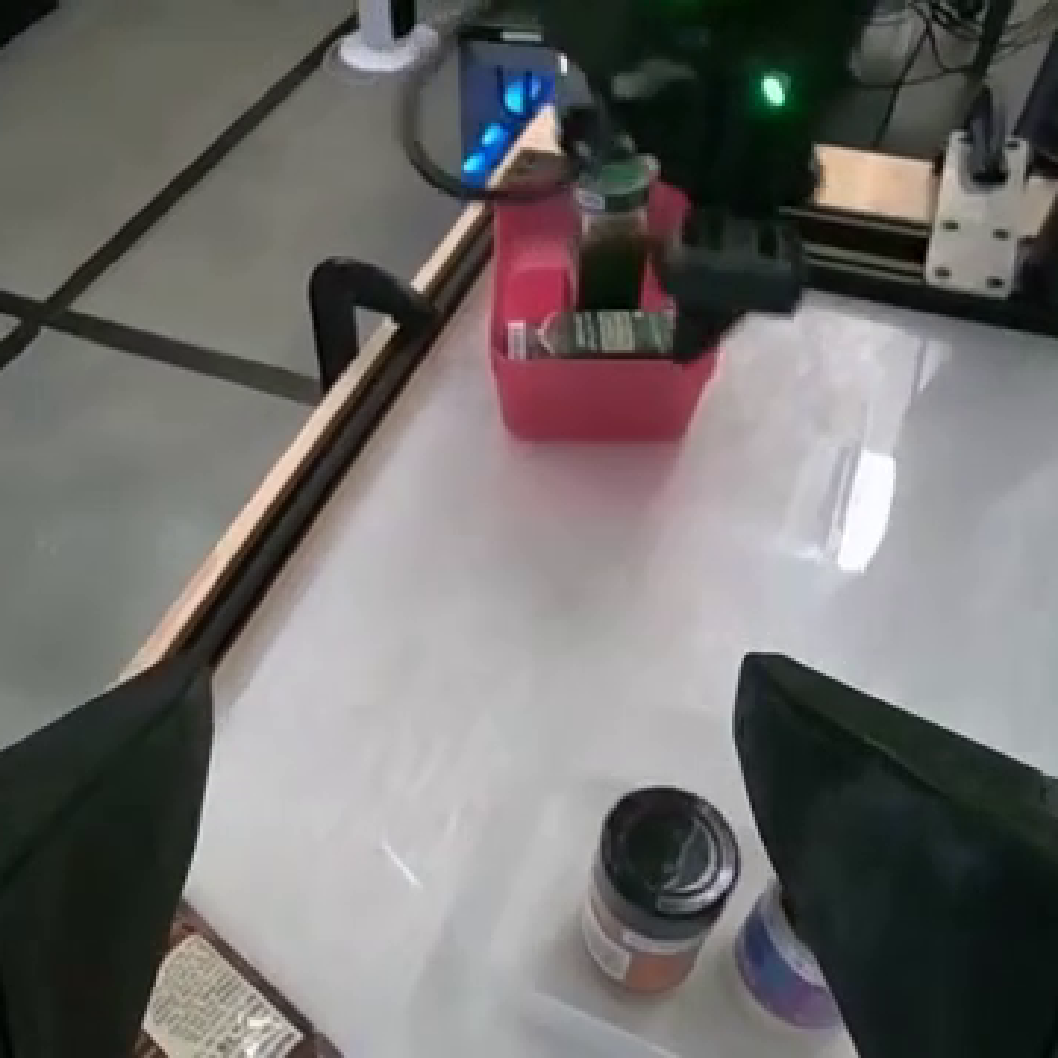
the small round jar located at (668, 841) broader than 10 cm
Reply YES or NO.
Answer: NO
From this vantage point, how far off is the pink bin located at (571, 398)?
Answer: 55.0 cm
Straight-line distance, the small round jar located at (668, 841) to the pink bin located at (571, 398)?
Answer: 30.2 cm
